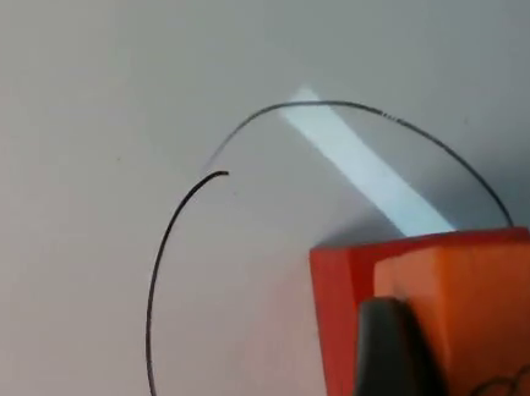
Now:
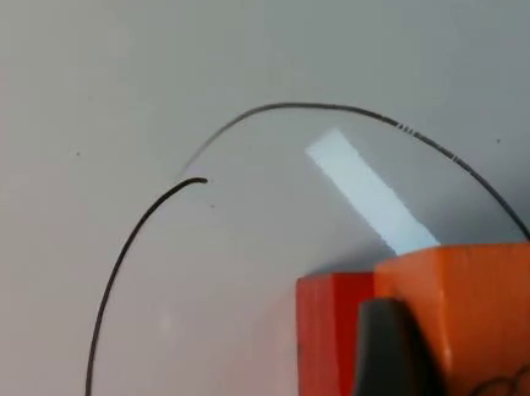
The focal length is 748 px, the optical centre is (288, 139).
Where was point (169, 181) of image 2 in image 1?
[197, 175]
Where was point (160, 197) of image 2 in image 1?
[191, 190]
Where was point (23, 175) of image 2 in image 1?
[73, 181]
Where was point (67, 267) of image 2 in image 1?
[119, 255]
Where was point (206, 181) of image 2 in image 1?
[227, 173]
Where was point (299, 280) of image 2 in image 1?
[311, 251]
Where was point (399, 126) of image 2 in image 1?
[384, 114]
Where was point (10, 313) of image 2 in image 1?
[75, 298]
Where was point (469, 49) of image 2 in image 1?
[441, 42]
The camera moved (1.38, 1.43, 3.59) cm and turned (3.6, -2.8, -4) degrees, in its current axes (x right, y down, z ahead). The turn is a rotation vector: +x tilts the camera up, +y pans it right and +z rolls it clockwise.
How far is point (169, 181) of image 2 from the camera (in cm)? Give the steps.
Same point in image 1: (197, 175)
Lens distortion: small
Corrected for the turn = (197, 175) rotated by (-3.6, 2.8, 4) degrees = (230, 217)
Disparity in x = 230 - 169 = 61 px
Pixels from centre = 230 - 288 = -58 px
Depth = (focal length × move right - pixels from centre × move ahead) / disparity = (748 × 1.38 - (-58) × 3.59) / 61 = (1032.24 - (-208.22)) / 61 = 1240.46 / 61 = 20.3 cm
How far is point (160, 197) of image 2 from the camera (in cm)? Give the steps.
Same point in image 1: (191, 190)
Lens distortion: small
Corrected for the turn = (191, 190) rotated by (-3.6, 2.8, 4) degrees = (223, 231)
Disparity in x = 223 - 160 = 63 px
Pixels from centre = 223 - 288 = -65 px
Depth = (focal length × move right - pixels from centre × move ahead) / disparity = (748 × 1.38 - (-65) × 3.59) / 63 = (1032.24 - (-233.35)) / 63 = 1265.59 / 63 = 20.1 cm
